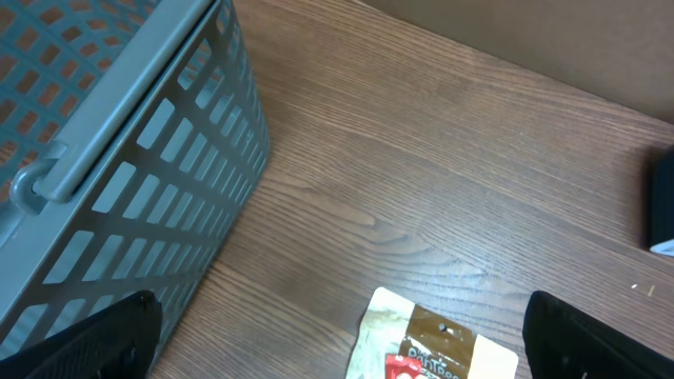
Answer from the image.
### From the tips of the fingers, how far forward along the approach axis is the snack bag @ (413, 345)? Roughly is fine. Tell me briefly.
Something like 0.17 meters.

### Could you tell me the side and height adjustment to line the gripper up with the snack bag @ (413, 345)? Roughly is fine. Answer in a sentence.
0.08 meters right and 0.22 meters down should do it.

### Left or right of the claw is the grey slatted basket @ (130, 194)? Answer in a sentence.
The answer is left.

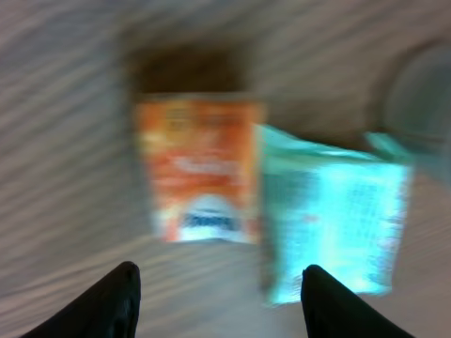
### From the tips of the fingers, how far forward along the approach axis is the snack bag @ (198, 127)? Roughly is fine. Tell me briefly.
Something like 0.05 meters.

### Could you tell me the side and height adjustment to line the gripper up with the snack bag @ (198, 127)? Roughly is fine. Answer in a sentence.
0.01 meters left and 0.03 meters up should do it.

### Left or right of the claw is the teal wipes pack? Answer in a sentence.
The answer is right.

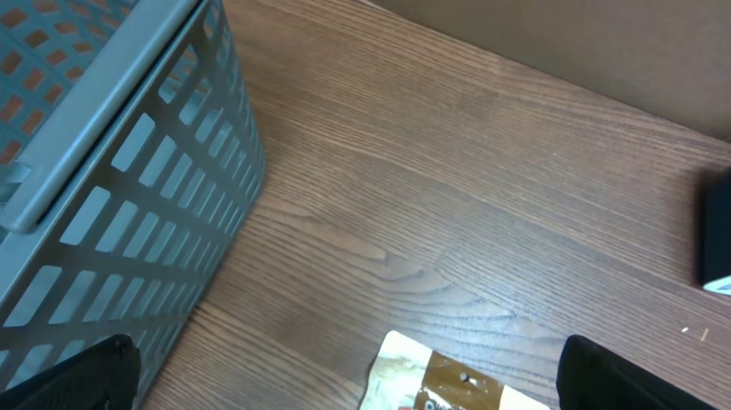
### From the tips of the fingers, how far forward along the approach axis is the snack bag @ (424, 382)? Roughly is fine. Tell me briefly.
Something like 0.18 meters.

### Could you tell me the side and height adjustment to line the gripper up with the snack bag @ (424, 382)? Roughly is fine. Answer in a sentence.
0.07 meters right and 0.21 meters down should do it.

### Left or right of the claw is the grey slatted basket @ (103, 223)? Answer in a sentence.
The answer is left.

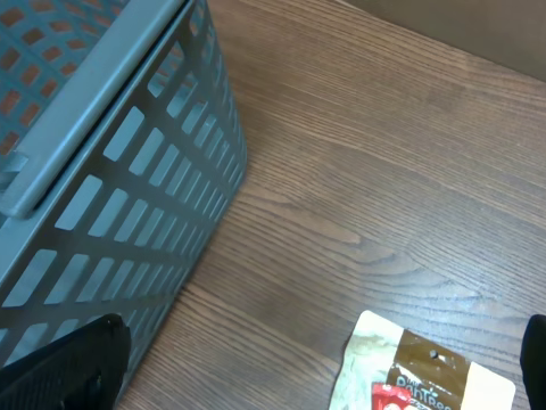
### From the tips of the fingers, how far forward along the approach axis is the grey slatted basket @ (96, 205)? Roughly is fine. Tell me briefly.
Something like 0.08 meters.

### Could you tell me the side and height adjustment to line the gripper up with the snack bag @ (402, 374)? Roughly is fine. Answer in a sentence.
0.08 meters right and 0.22 meters down should do it.

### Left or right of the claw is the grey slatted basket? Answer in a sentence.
The answer is left.

